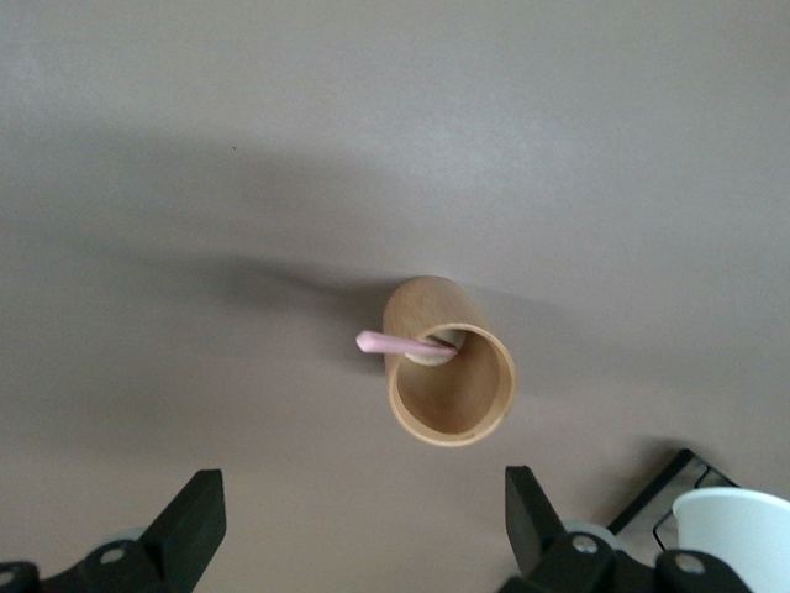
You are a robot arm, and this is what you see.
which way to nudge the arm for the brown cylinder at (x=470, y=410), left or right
Right.
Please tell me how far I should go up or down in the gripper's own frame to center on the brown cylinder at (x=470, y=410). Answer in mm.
Down by 33 millimetres.
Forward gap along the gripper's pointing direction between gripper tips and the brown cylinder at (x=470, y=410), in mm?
About 152 millimetres.
